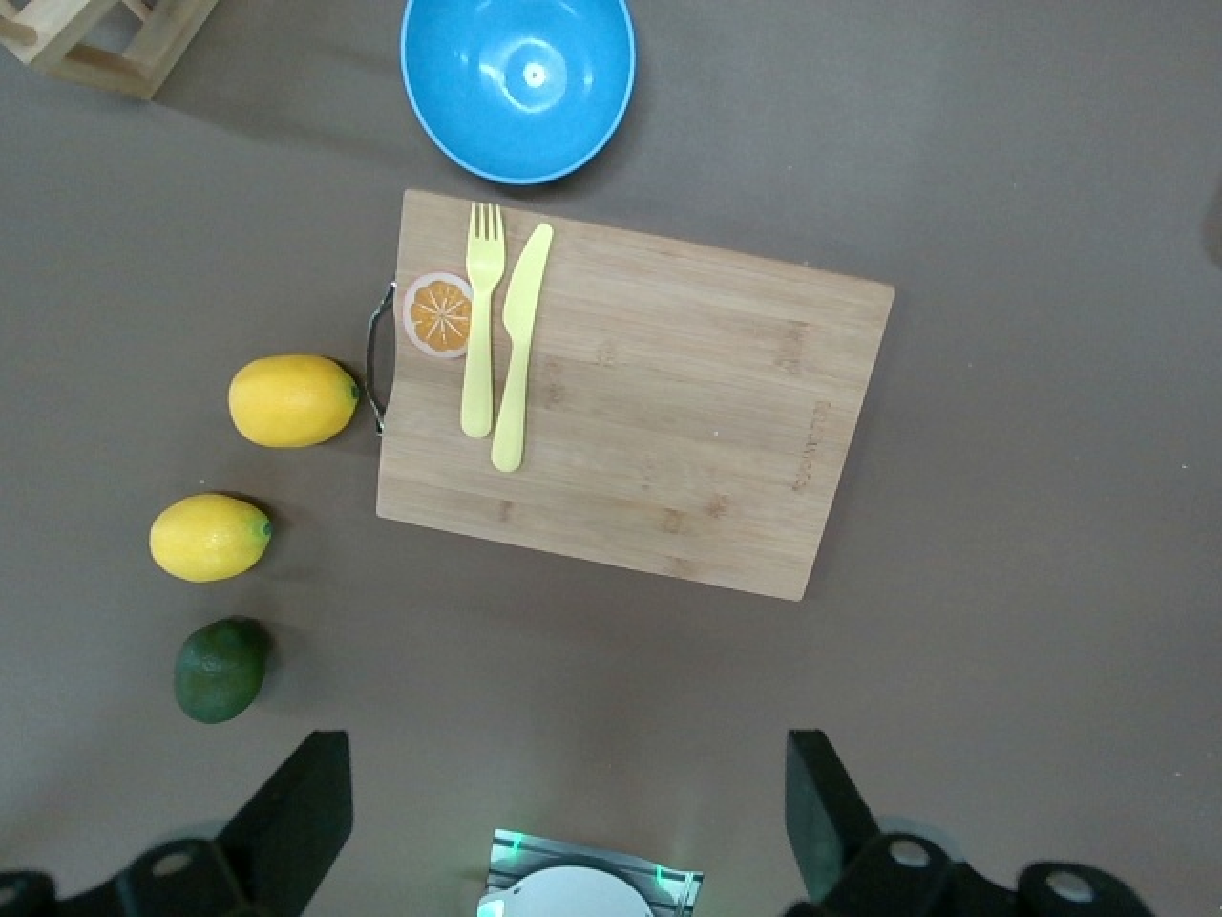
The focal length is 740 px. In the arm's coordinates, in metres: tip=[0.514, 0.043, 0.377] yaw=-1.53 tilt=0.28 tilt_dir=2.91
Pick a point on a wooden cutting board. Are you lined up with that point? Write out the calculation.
Wooden cutting board: pixel (701, 373)
Spot straight below the gripper: (641, 369)
Gap right in the image ≈ 0.041 m
Gap up in the image ≈ -0.004 m
Image right, in the arm's axes = (cos(yaw), sin(yaw)) = (cos(-1.53), sin(-1.53)) = (0.041, -0.999)
Image up, in the arm's axes = (-sin(yaw), cos(yaw)) = (0.999, 0.041)
Move = gap right × image right + gap up × image up = 0.041 × (0.041, -0.999) + (-0.004) × (0.999, 0.041) = (-0.002, -0.041) m
Target = tip + move = (0.514, 0.043) + (-0.002, -0.041) = (0.512, 0.002) m
Length of the move = √((-0.002)² + (-0.041)²) = 0.041 m
Lined up (within 0.02 m)? 0.041 ≥ 0.02, so no
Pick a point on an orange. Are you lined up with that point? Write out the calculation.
Orange: pixel (440, 297)
Spot straight below the gripper: (641, 369)
Gap right in the image ≈ -0.135 m
Gap up in the image ≈ 0.051 m
Image right, in the arm's axes = (cos(yaw), sin(yaw)) = (cos(-1.53), sin(-1.53)) = (0.041, -0.999)
Image up, in the arm's axes = (-sin(yaw), cos(yaw)) = (0.999, 0.041)
Move = gap right × image right + gap up × image up = -0.135 × (0.041, -0.999) + 0.051 × (0.999, 0.041) = (0.045, 0.137) m
Target = tip + move = (0.514, 0.043) + (0.045, 0.137) = (0.559, 0.180) m
Length of the move = √(0.045² + 0.137²) = 0.144 m
Lined up (within 0.02 m)? 0.144 ≥ 0.02, so no
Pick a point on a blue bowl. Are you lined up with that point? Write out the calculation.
Blue bowl: pixel (520, 85)
Spot straight below the gripper: (641, 369)
Gap right in the image ≈ -0.075 m
Gap up in the image ≈ 0.179 m
Image right, in the arm's axes = (cos(yaw), sin(yaw)) = (cos(-1.53), sin(-1.53)) = (0.041, -0.999)
Image up, in the arm's axes = (-sin(yaw), cos(yaw)) = (0.999, 0.041)
Move = gap right × image right + gap up × image up = -0.075 × (0.041, -0.999) + 0.179 × (0.999, 0.041) = (0.176, 0.082) m
Target = tip + move = (0.514, 0.043) + (0.176, 0.082) = (0.690, 0.125) m
Length of the move = √(0.176² + 0.082²) = 0.194 m
Lined up (within 0.02 m)? 0.194 ≥ 0.02, so no
